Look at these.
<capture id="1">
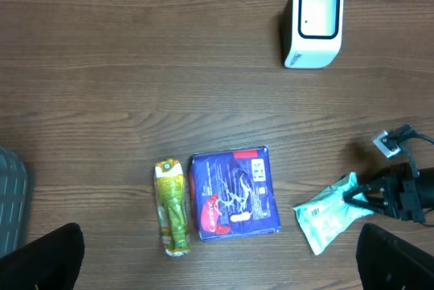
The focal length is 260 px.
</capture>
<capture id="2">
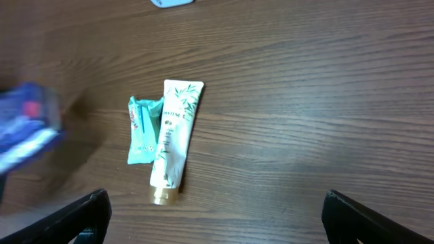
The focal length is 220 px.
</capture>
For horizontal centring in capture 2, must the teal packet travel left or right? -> right
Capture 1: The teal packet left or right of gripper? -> right
